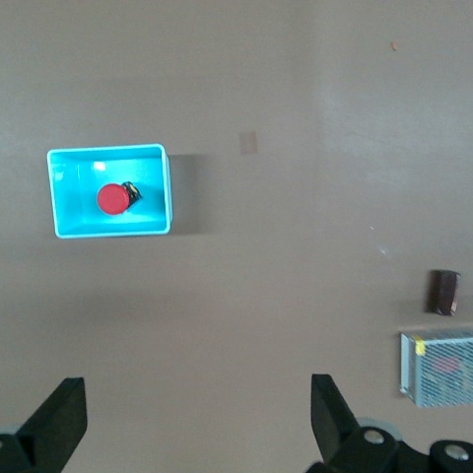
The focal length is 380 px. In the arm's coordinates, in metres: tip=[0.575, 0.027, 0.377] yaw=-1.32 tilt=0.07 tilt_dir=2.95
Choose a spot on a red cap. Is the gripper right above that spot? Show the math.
Red cap: pixel (113, 197)
Going straight down, the gripper lands at: (225, 244)
Offset right in the image ≈ -0.130 m
Offset up in the image ≈ 0.072 m
Image right, in the arm's axes = (cos(yaw), sin(yaw)) = (cos(-1.32), sin(-1.32)) = (0.248, -0.969)
Image up, in the arm's axes = (-sin(yaw), cos(yaw)) = (0.969, 0.248)
Move = offset right × image right + offset up × image up = -0.130 × (0.248, -0.969) + 0.072 × (0.969, 0.248) = (0.038, 0.144) m
Target = tip + move = (0.575, 0.027) + (0.038, 0.144) = (0.613, 0.171) m
Distance to move = √(0.038² + 0.144²) = 0.149 m
Lined up (within 0.02 m)? 0.149 ≥ 0.02, so no
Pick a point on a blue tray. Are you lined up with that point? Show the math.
Blue tray: pixel (80, 171)
Going straight down, the gripper lands at: (225, 244)
Offset right in the image ≈ -0.200 m
Offset up in the image ≈ 0.106 m
Image right, in the arm's axes = (cos(yaw), sin(yaw)) = (cos(-1.32), sin(-1.32)) = (0.248, -0.969)
Image up, in the arm's axes = (-sin(yaw), cos(yaw)) = (0.969, 0.248)
Move = offset right × image right + offset up × image up = -0.200 × (0.248, -0.969) + 0.106 × (0.969, 0.248) = (0.053, 0.220) m
Target = tip + move = (0.575, 0.027) + (0.053, 0.220) = (0.628, 0.247) m
Distance to move = √(0.053² + 0.220²) = 0.226 m
Lined up (within 0.02 m)? 0.226 ≥ 0.02, so no
